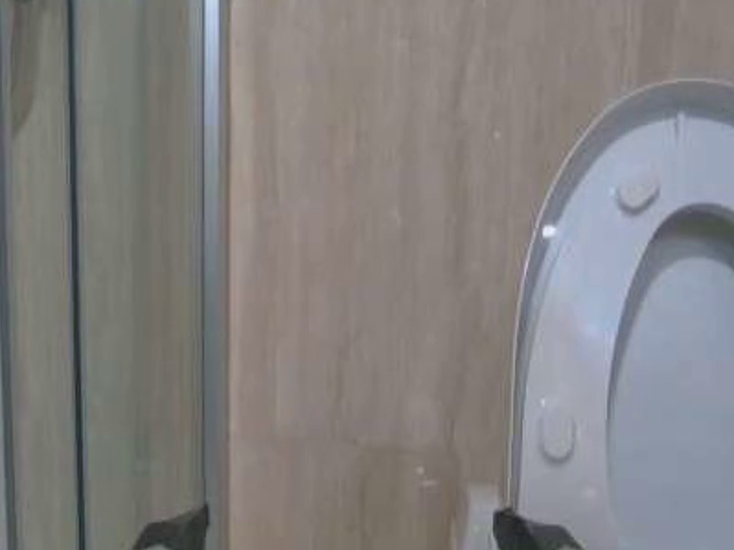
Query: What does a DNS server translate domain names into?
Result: IP addresses
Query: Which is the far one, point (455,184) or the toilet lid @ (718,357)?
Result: point (455,184)
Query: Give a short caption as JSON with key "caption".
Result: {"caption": "A bathroom with a raised white toilet seat against a beige wall"}
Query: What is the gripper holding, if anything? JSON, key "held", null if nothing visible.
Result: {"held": null}
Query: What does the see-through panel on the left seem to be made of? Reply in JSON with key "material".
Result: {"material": "glass"}
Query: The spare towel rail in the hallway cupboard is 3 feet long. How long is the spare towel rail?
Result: 3 feet
